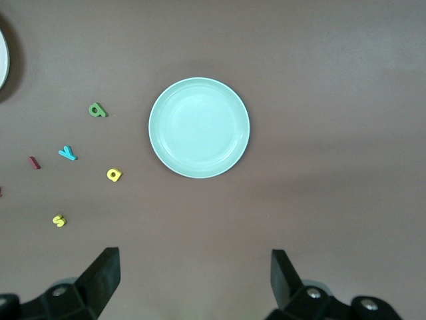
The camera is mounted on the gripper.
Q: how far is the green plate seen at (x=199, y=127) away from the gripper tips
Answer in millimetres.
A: 383 millimetres.
